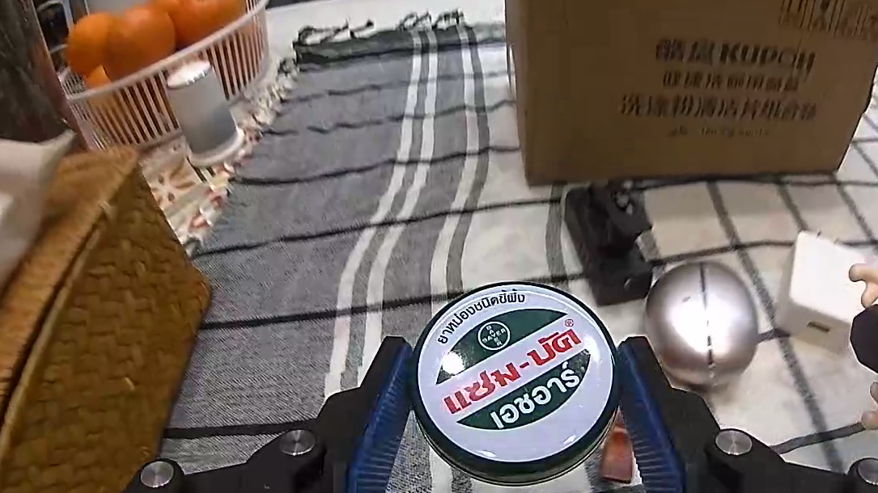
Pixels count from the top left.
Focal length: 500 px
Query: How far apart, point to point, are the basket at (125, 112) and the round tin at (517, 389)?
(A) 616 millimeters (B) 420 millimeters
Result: B
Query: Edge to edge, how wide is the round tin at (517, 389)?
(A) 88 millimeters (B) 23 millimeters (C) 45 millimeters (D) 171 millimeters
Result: C
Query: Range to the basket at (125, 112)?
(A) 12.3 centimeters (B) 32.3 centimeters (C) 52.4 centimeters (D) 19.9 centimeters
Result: B
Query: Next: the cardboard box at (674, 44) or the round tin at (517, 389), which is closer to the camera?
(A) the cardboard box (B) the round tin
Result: B
